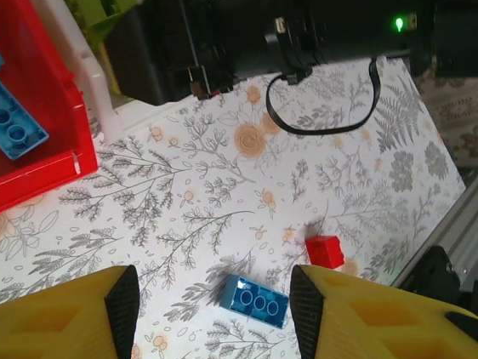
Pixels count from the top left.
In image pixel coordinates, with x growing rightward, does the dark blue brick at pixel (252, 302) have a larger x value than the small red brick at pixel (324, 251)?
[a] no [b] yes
a
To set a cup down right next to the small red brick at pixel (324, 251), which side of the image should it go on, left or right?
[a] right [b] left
a
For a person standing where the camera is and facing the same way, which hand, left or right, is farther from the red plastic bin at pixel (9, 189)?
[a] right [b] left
a
